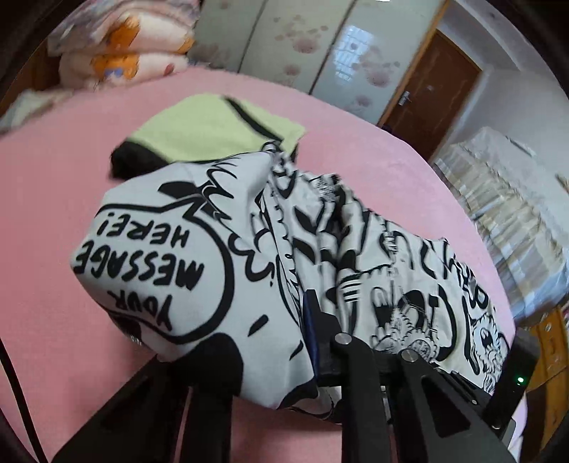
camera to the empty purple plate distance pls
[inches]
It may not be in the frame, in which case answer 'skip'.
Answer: skip
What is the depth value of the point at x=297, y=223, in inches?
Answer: 9.1 inches.
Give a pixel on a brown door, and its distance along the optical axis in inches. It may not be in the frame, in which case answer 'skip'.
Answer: x=430, y=89, 68.6 inches
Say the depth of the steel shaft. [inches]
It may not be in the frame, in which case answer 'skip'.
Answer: skip
